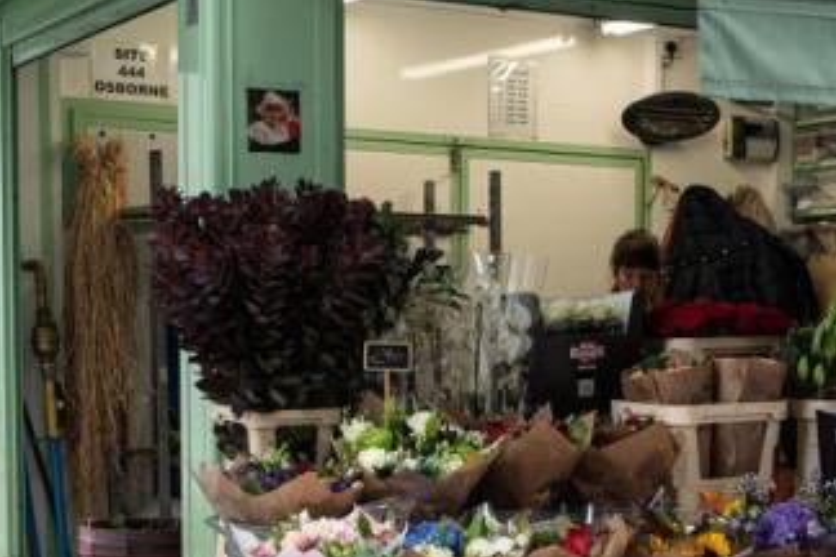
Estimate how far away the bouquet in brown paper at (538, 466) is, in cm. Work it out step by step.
Edges: (563, 425), (494, 507)
Physical size ≈ 30.0 cm
Apparent size = √((563 − 494)² + (507 − 425)²) = 107 px
Focal length ≈ 1860 px
Depth = focal length × physical size / apparent size = 1860 × 30.0 / 107 = 521.5 cm
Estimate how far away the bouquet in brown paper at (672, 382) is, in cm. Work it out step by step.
Edges: (622, 378), (711, 378)
Physical size ≈ 28.7 cm
Apparent size = 711 − 622 = 89 px
Depth = focal length × physical size / apparent size = 1860 × 28.7 / 89 = 599.8 cm
